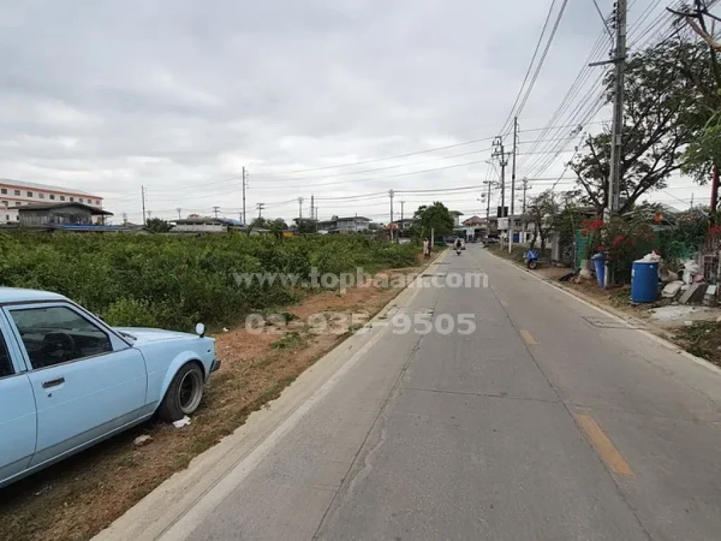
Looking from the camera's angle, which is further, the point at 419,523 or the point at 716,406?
the point at 716,406

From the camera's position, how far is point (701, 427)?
478cm

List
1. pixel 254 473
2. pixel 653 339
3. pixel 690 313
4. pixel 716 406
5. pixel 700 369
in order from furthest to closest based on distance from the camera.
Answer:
pixel 690 313, pixel 653 339, pixel 700 369, pixel 716 406, pixel 254 473

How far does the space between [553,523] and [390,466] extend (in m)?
1.30

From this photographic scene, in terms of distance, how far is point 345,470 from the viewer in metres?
3.79

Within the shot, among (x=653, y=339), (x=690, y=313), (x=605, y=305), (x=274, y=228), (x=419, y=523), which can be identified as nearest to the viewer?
(x=419, y=523)

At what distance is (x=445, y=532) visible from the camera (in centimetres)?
298

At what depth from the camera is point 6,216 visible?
71250mm

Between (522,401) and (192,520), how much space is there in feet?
12.5

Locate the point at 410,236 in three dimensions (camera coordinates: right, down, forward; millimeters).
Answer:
(8259, -5603, 75062)

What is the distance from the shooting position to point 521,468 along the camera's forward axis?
3801 mm

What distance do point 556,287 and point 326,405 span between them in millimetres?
16688

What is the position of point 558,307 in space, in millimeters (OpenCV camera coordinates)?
(5886, 1098, 13586)

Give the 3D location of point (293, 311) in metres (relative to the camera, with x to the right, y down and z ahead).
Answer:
(-1.74, 1.06, 11.97)

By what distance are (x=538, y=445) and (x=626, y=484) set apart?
792mm

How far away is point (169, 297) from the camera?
9562mm

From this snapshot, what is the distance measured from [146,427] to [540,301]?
12935 millimetres

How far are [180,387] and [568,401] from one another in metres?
4.40

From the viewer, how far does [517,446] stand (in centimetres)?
422

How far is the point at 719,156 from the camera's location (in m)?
7.05

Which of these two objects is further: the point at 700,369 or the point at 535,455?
the point at 700,369

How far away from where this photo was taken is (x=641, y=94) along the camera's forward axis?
2503cm

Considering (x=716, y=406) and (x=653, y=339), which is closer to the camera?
(x=716, y=406)
